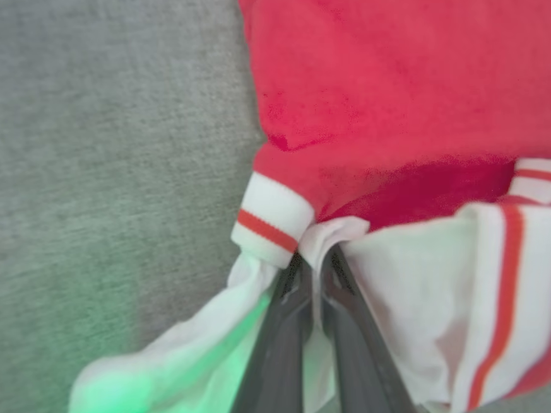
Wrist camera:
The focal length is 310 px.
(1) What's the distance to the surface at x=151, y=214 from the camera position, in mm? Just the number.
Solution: 97
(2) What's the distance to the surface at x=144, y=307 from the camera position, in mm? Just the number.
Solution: 99
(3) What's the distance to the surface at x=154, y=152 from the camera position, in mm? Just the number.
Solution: 96
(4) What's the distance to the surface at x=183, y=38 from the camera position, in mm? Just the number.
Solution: 97
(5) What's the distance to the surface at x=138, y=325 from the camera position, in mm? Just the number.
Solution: 99
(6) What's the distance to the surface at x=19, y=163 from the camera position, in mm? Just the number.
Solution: 94
